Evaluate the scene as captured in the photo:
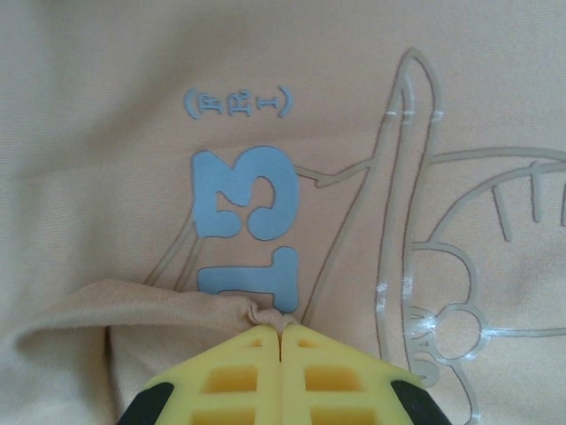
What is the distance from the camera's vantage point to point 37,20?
0.085 meters

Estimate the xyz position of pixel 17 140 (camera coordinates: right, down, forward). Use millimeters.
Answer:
(-68, -19, 90)

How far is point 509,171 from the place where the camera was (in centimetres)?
8.5

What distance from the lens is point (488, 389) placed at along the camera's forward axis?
96 millimetres

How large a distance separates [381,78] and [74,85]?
76 millimetres

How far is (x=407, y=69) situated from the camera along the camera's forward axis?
8.2cm

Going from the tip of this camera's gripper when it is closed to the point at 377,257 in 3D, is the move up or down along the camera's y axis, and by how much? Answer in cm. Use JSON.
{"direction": "up", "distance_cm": 2.4}

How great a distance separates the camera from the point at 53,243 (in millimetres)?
95

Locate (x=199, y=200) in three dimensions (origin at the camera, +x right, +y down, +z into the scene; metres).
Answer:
(-0.021, -0.003, 0.091)

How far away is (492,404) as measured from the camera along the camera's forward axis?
0.096 metres

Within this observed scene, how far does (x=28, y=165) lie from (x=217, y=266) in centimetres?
5.7

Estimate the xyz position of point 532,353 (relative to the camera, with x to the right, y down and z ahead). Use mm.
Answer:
(69, 38, 93)

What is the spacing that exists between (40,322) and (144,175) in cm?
4.3

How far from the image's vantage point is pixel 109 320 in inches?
3.38

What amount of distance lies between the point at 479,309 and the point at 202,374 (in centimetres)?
7.3

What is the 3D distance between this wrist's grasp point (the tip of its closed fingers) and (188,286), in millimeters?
30

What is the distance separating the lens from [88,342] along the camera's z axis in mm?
91

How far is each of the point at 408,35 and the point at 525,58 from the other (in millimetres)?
28

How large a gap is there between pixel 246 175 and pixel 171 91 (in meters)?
0.028

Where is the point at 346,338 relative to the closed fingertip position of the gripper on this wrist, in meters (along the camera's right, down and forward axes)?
(0.018, -0.001, 0.003)

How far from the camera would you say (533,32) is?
0.079 m

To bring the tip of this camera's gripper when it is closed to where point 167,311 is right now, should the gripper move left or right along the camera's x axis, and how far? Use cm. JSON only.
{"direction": "left", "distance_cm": 2.8}
